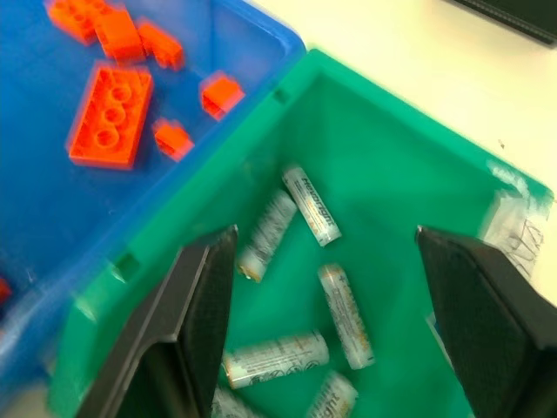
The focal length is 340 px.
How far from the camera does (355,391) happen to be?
0.567 feet

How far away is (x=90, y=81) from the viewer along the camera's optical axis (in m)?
0.218

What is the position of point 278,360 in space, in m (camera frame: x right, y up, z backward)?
(0.002, -0.076, -0.171)

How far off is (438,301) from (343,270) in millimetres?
105

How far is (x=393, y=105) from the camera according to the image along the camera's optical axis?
5.90 inches

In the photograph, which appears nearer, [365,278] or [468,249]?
[468,249]

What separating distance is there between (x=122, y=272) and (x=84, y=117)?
0.405 ft

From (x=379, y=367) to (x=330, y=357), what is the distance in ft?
0.086

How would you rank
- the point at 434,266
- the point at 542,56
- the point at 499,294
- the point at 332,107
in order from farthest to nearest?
the point at 542,56, the point at 332,107, the point at 434,266, the point at 499,294

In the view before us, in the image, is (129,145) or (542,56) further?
(542,56)

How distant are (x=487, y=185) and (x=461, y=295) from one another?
90mm

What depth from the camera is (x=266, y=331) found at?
185mm

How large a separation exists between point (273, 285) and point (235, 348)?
40 millimetres

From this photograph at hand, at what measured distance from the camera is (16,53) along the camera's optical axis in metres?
0.221

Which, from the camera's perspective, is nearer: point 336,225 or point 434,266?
point 434,266

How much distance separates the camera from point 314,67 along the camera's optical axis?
15.3 cm

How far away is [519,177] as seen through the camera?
142 millimetres

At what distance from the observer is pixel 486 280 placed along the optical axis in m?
0.067

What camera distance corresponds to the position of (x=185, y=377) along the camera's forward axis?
6.1cm

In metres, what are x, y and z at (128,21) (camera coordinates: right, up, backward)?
(-0.097, 0.125, -0.226)

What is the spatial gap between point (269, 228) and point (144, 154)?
0.285ft

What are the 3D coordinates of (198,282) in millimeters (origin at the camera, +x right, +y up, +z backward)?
(-15, -14, -67)

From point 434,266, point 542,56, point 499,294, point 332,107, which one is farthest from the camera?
point 542,56
